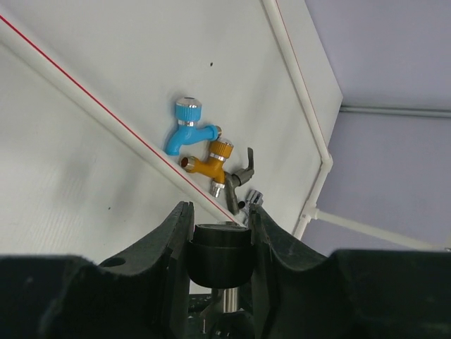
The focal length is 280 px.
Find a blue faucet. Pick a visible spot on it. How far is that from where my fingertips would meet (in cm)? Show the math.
Where the fingertips would meet: pixel (219, 205), depth ≈ 14.9 cm
Blue faucet: pixel (188, 107), depth ≈ 39.5 cm
Forward = object depth - fingertip depth = 39.5 - 14.9 = 24.6 cm
Right of the fingertips ≈ -5.1 cm
Down from the fingertips ≈ -10.8 cm
Total distance = √(forward² + right² + down²) = √(24.6² + (-5.1)² + (-10.8)²) = 27.3 cm
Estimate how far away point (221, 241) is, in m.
0.113
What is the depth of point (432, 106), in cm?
85.8
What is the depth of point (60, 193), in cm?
31.3
